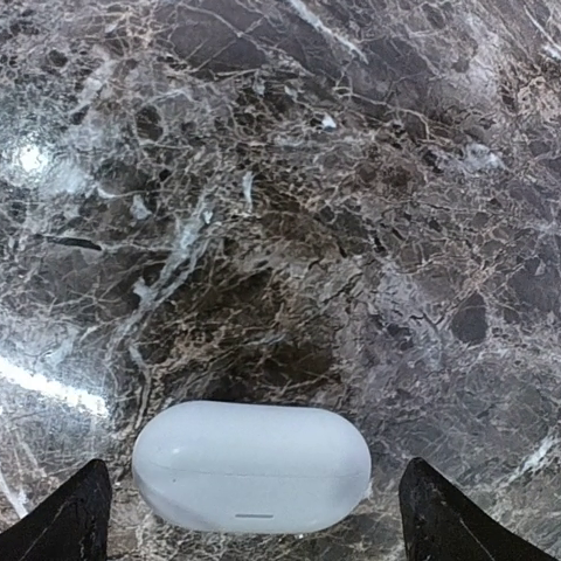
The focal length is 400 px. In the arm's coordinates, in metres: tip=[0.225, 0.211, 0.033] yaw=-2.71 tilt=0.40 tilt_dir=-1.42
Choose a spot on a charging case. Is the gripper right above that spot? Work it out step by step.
Charging case: pixel (216, 466)
Spot straight below the gripper: (255, 484)
Gap right in the image ≈ -0.010 m
Gap up in the image ≈ 0.006 m
Image right, in the arm's axes = (cos(yaw), sin(yaw)) = (cos(-2.71), sin(-2.71)) = (-0.908, -0.418)
Image up, in the arm's axes = (-sin(yaw), cos(yaw)) = (0.418, -0.908)
Move = gap right · image right + gap up · image up = -0.010 · (-0.908, -0.418) + 0.006 · (0.418, -0.908) = (0.012, -0.001) m
Target = tip + move = (0.225, 0.211) + (0.012, -0.001) = (0.237, 0.210) m
Length of the move = √(0.012² + (-0.001)²) = 0.012 m
Lined up (within 0.02 m)? 0.012 < 0.02, so yes
